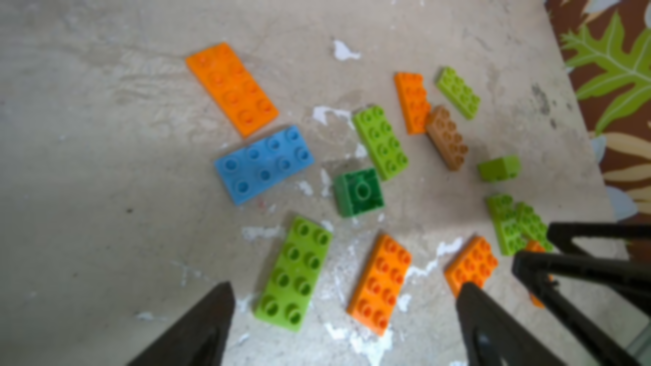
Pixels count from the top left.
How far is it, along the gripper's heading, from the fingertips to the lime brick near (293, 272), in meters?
~0.053m
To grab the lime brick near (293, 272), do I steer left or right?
left
